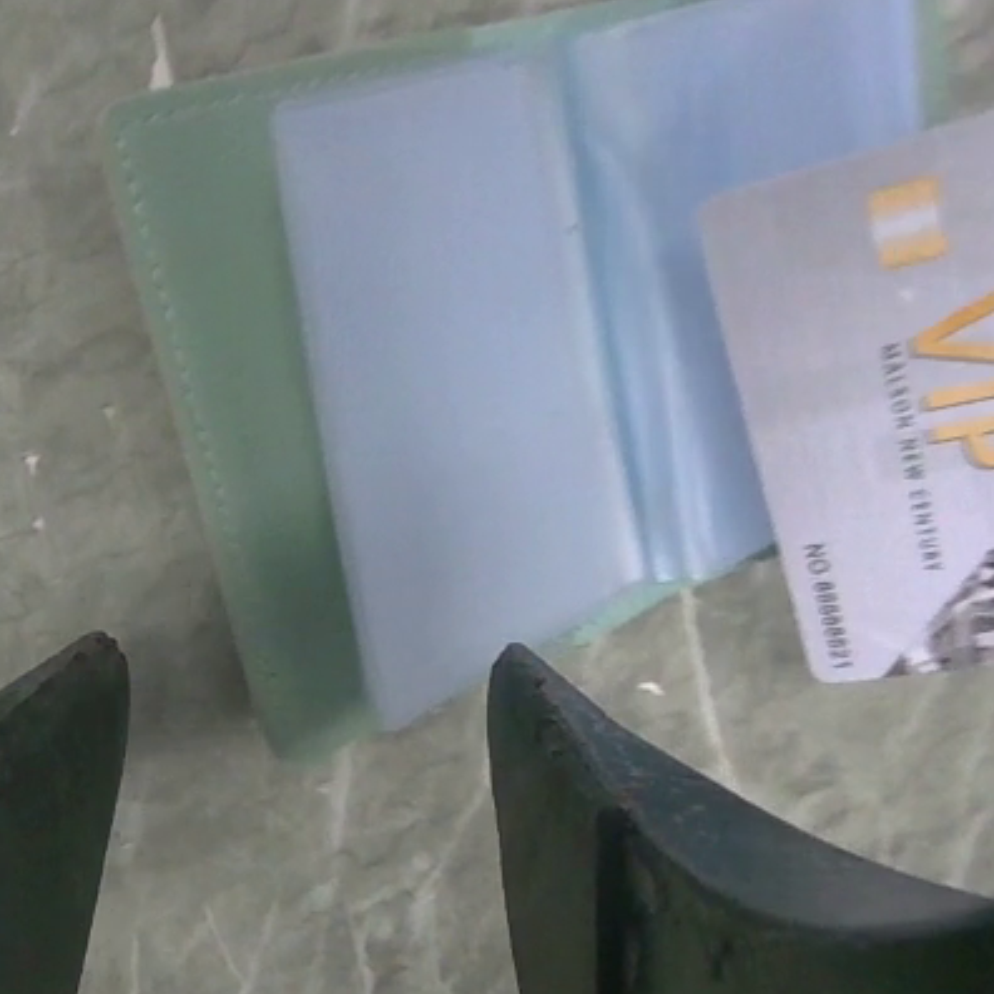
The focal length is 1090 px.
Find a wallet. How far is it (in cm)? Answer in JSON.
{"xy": [415, 202], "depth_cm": 15.9}
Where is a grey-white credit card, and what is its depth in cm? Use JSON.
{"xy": [940, 269], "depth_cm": 15.0}
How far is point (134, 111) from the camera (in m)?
0.14
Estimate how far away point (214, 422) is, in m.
0.16
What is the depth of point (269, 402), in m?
0.16
